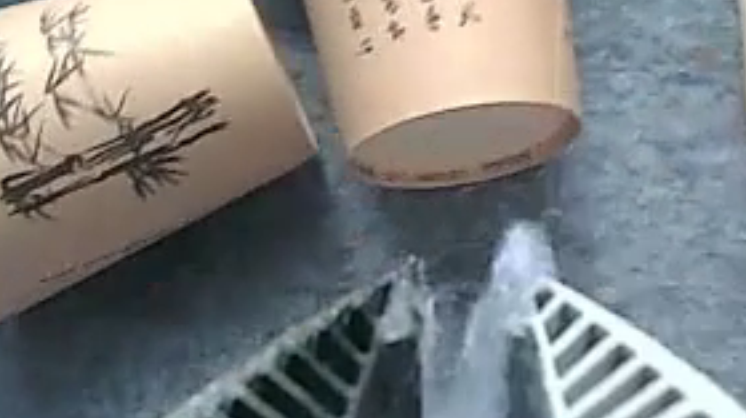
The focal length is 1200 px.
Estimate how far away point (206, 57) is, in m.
0.257
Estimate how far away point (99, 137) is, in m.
0.252
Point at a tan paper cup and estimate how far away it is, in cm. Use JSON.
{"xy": [27, 139], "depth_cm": 24.9}
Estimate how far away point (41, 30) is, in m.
0.258
